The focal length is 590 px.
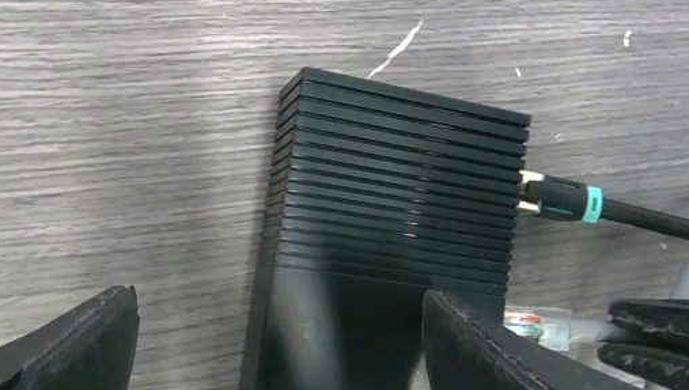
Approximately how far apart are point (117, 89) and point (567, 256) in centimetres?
14.9

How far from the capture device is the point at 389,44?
18.5 cm

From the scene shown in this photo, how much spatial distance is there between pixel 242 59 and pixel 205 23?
0.014m

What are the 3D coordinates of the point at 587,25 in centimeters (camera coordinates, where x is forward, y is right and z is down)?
(20.7, 8.0, -5.6)

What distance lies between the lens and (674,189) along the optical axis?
0.697ft

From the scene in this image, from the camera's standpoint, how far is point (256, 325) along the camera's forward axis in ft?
0.495

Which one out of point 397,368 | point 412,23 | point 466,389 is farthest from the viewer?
point 412,23

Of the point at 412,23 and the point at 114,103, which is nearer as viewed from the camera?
the point at 114,103

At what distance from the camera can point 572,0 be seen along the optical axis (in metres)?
0.206

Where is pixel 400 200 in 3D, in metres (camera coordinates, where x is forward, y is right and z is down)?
(0.155, 0.014, 0.002)

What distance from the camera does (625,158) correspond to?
8.17 inches

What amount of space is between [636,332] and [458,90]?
0.284 ft

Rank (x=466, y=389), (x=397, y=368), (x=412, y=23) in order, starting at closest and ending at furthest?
(x=466, y=389) → (x=397, y=368) → (x=412, y=23)

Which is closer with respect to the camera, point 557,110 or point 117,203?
point 117,203

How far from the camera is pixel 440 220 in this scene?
6.19 inches

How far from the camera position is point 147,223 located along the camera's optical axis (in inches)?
6.27

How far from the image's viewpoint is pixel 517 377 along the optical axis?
0.300ft

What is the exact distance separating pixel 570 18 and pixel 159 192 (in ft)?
0.476

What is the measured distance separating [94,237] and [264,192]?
0.161ft

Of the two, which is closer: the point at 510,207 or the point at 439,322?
the point at 439,322

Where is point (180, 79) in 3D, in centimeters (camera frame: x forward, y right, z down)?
(16.5, -4.7, -3.3)

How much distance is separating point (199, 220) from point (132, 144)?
2.8cm

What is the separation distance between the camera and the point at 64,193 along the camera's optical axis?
153mm
